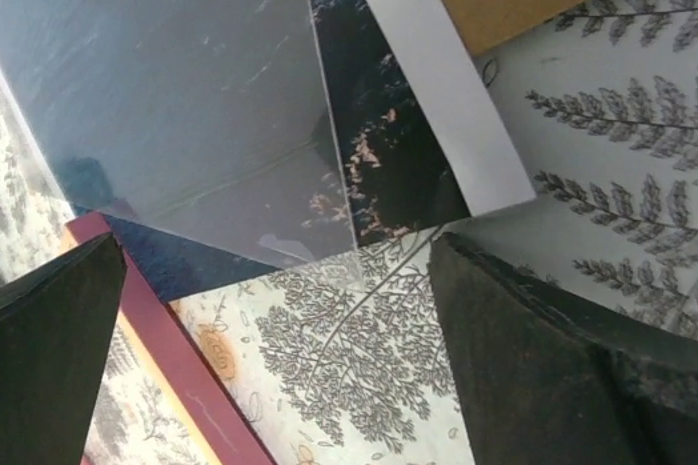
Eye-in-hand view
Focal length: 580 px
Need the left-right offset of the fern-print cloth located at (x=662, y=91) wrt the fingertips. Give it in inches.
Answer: 2.7 in right
